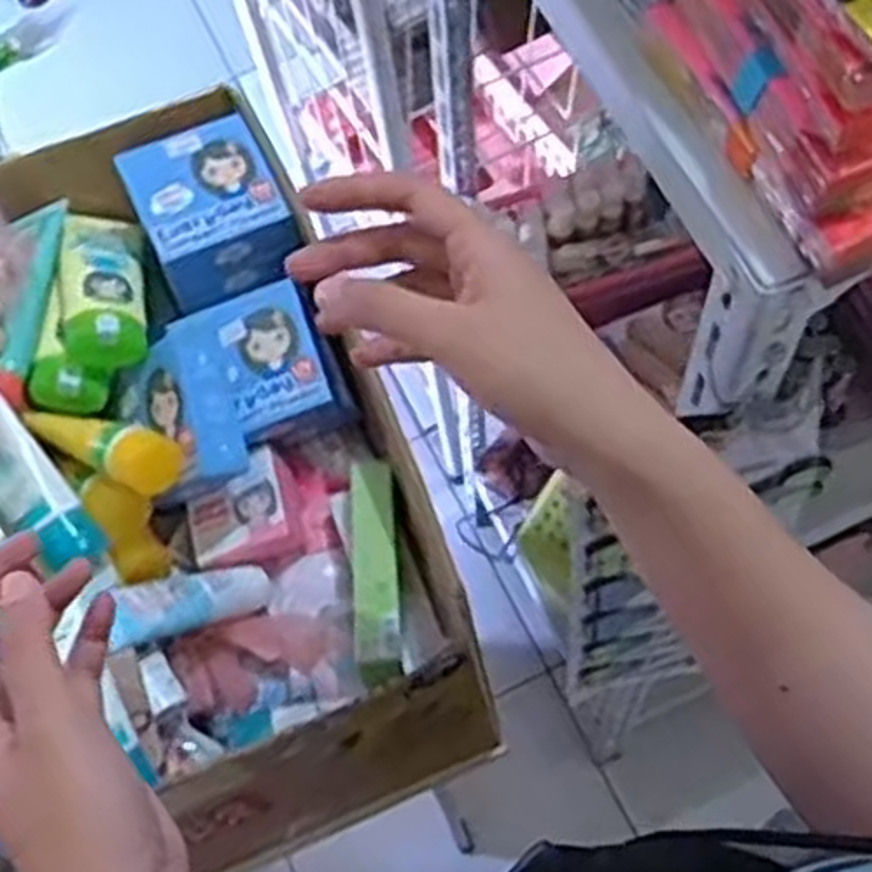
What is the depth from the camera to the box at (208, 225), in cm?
72.9
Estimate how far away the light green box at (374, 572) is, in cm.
65.3
